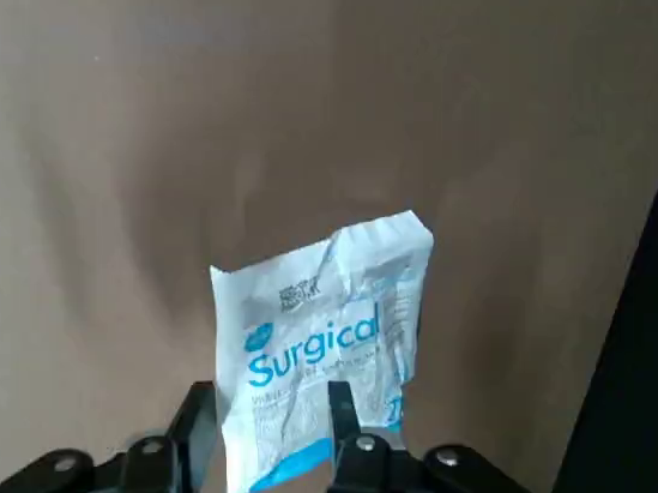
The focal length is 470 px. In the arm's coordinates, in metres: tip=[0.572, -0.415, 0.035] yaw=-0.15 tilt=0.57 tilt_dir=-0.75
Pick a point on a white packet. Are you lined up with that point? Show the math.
White packet: at (315, 352)
Going straight down, the gripper lands at: (273, 399)
Gap right in the image ≈ 0.017 m
Gap up in the image ≈ 0.013 m
Image right, in the arm's axes = (cos(yaw), sin(yaw)) = (cos(-0.15), sin(-0.15)) = (0.989, -0.149)
Image up, in the arm's axes = (-sin(yaw), cos(yaw)) = (0.149, 0.989)
Move = gap right × image right + gap up × image up = 0.017 × (0.989, -0.149) + 0.013 × (0.149, 0.989) = (0.019, 0.010) m
New position = tip + move = (0.572, -0.415) + (0.019, 0.010) = (0.591, -0.405) m
Distance to move = √(0.019² + 0.010²) = 0.021 m
Lined up (within 0.02 m)? 0.021 ≥ 0.02, so no
